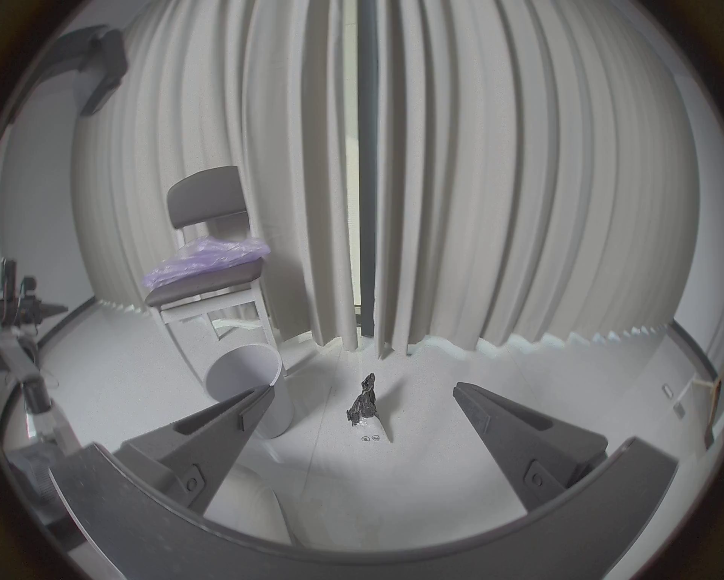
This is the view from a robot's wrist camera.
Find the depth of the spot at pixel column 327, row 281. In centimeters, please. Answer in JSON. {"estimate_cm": 74}
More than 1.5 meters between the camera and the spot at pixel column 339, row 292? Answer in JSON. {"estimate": false}
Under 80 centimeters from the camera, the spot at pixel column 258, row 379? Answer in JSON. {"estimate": true}
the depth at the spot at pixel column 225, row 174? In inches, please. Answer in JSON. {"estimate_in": 24}
